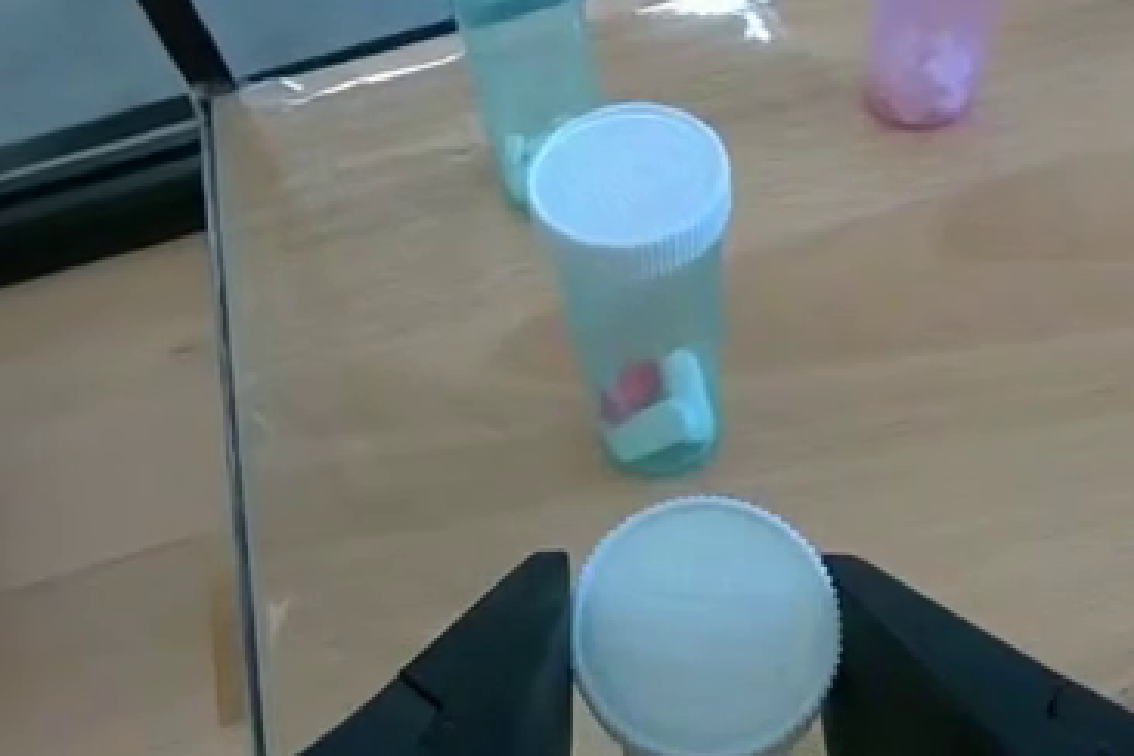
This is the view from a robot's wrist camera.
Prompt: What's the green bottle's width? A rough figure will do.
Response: From the image, the width of the green bottle is estimated at 0.03 meters.

